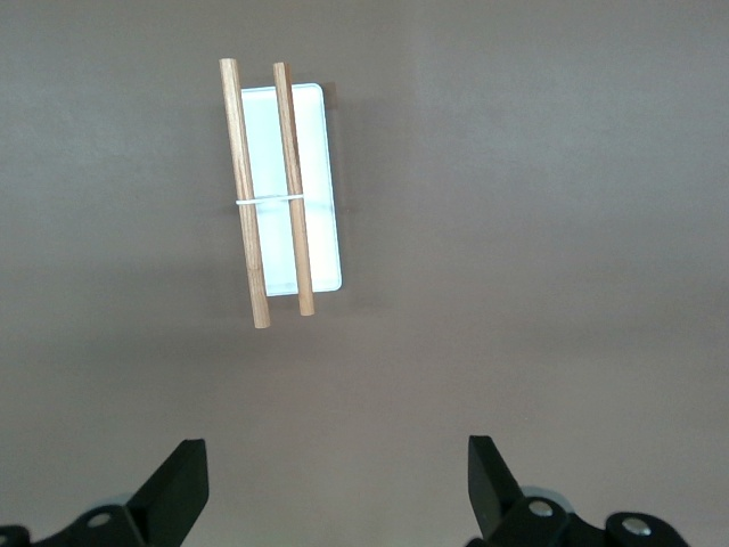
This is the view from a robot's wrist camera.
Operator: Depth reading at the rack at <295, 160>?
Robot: About 41.0 cm.
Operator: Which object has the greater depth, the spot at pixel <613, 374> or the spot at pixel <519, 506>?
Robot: The spot at pixel <613, 374>, by depth.
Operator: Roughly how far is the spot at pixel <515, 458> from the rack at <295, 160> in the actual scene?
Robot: Best guess: 48.4 cm.
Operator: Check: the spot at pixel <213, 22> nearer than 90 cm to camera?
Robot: Yes.
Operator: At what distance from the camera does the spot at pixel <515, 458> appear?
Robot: Close to 59.9 cm.
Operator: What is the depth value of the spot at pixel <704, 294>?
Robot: Somewhere near 55.8 cm.
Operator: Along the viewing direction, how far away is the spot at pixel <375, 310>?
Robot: It's 55.2 cm away.
